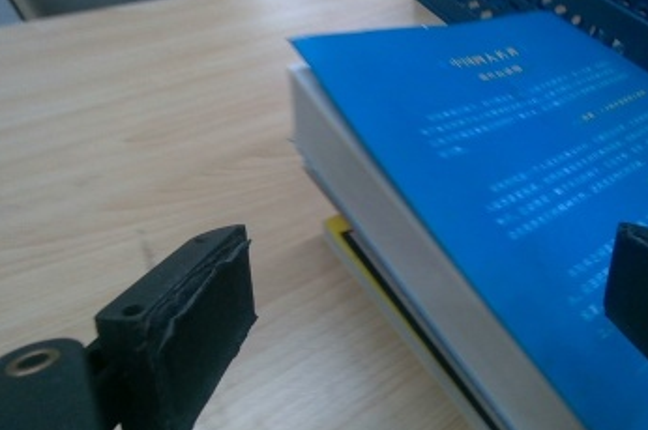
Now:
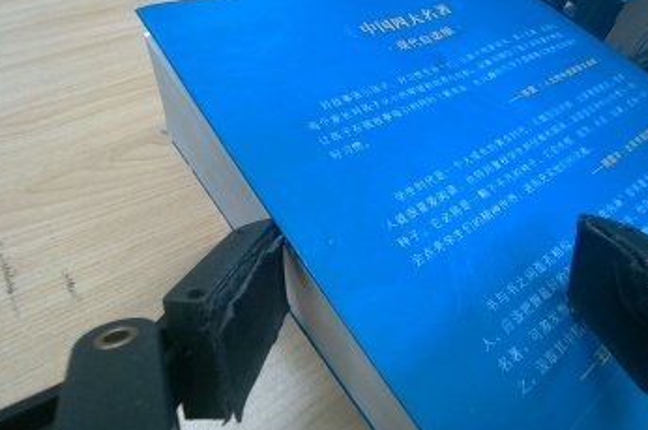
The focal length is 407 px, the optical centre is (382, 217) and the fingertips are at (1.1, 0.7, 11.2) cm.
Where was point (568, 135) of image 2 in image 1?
[624, 151]
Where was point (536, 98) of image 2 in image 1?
[594, 121]
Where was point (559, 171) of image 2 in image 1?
[618, 178]
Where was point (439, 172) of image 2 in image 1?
[521, 173]
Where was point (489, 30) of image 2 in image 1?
[552, 69]
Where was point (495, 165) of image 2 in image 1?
[565, 171]
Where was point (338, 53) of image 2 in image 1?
[434, 82]
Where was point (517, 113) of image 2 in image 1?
[580, 132]
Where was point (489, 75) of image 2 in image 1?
[554, 103]
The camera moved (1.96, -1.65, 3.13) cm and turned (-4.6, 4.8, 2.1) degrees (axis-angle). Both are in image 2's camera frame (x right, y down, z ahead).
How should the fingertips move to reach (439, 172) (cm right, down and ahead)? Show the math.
Match in image 1: (521, 173)
Lens distortion: small
With the camera's turn undone = (521, 173) rotated by (4.6, -4.8, -2.1) degrees = (483, 137)
Parallax in x = 483 - 439 = 44 px
Pixels from centre = 483 - 382 = 101 px
Depth = (focal length * move right - pixels from centre * move ahead) / parallax = (407 * 1.96 - 101 * 3.13) / 44 = (797.72 - 316.13) / 44 = 481.59 / 44 = 10.9 cm
Right of the camera = (x - centre x) * depth / focal length = (439 - 382) * 10.9 / 407 = 1.5 cm
Down from the camera = (y - centre y) * depth / focal length = (172 - 217) * 10.9 / 407 = -1.2 cm
From the fingertips = (right, down, depth) - fingertips = (1.5, -1.2, 10.9) - (1.1, 0.7, 11.2) = (0.4, -1.9, -0.3) cm
Between the fingers? no
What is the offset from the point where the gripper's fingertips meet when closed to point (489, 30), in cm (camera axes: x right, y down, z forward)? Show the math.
Match in image 1: (552, 69)
Lens distortion: small
With the camera's turn undone = (552, 69) rotated by (4.6, -4.8, -2.1) degrees = (512, 30)
Parallax in x = 512 - 489 = 23 px
Pixels from centre = 512 - 382 = 130 px
Depth = (focal length * move right - pixels from centre * move ahead) / parallax = (407 * 1.96 - 130 * 3.13) / 23 = (797.72 - 406.9) / 23 = 390.82 / 23 = 17.0 cm
Right of the camera = (x - centre x) * depth / focal length = (489 - 382) * 17.0 / 407 = 4.5 cm
Down from the camera = (y - centre y) * depth / focal length = (30 - 217) * 17.0 / 407 = -7.8 cm
From the fingertips = (right, down, depth) - fingertips = (4.5, -7.8, 17.0) - (1.1, 0.7, 11.2) = (3.4, -8.5, 5.8) cm
Between the fingers? no
